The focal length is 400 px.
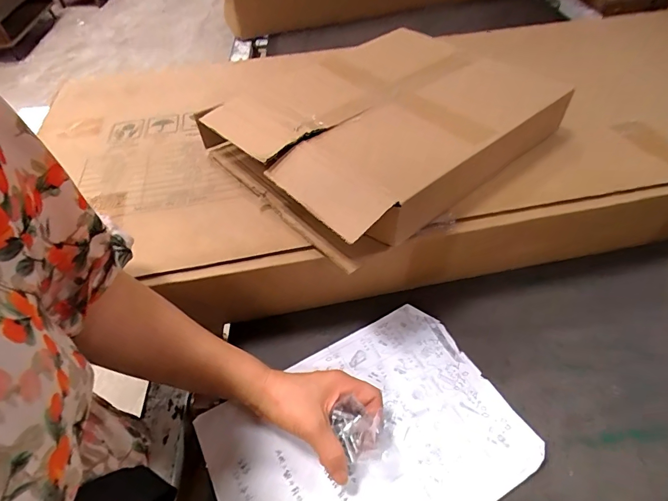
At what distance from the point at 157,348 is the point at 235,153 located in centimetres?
28.8

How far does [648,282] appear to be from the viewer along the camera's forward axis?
0.496 meters

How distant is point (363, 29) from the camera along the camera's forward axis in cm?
102.8

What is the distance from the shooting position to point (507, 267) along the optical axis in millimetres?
506

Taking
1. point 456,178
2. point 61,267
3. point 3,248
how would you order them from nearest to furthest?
point 3,248
point 61,267
point 456,178

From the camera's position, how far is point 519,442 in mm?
388

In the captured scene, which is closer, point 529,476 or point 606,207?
point 529,476

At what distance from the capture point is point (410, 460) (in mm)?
389

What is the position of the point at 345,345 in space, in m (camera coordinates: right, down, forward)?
(0.014, 0.111, 0.465)

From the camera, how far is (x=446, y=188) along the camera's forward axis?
39.9 cm

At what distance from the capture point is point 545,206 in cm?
43.6

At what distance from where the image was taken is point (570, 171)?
464 millimetres

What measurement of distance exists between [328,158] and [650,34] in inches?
21.33

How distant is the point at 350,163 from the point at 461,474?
32.2cm

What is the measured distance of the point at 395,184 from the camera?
37.9cm

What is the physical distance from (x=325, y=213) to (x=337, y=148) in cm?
9.8

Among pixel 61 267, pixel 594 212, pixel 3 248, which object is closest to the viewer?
pixel 3 248

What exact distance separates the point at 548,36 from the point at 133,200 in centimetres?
71.7

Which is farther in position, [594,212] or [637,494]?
[594,212]

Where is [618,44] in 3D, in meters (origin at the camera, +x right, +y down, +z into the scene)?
(0.413, -0.299, 0.575)

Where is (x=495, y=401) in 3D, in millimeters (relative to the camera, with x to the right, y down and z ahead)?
(170, 158, 417)

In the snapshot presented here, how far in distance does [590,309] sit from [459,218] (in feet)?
0.684
